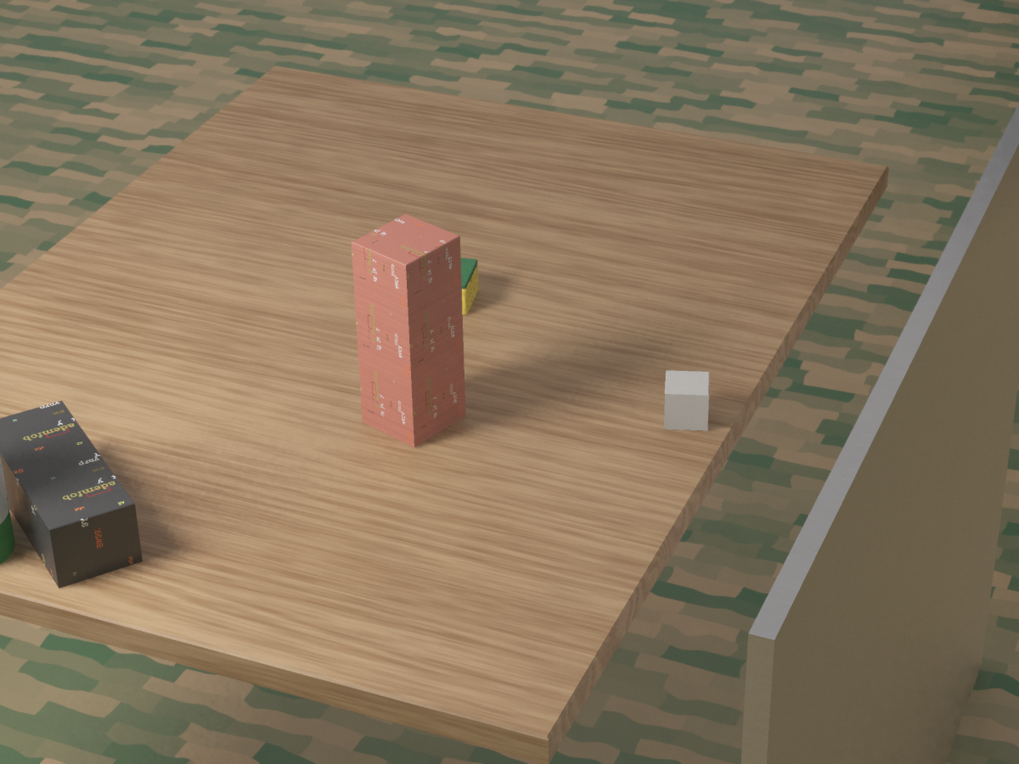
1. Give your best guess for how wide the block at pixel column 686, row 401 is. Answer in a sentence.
A grasp on the block at pixel column 686, row 401 requires a jaw opening of about 0.04 m.
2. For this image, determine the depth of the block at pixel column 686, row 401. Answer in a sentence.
The camera is separated from the block at pixel column 686, row 401 by 2.09 m.
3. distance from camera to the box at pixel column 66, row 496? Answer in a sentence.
The z-distance from the camera to the box at pixel column 66, row 496 is 1.91 m.
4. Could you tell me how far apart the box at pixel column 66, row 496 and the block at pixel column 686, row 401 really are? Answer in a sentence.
The vector from the box at pixel column 66, row 496 to the block at pixel column 686, row 401 has a length of 0.60 m.
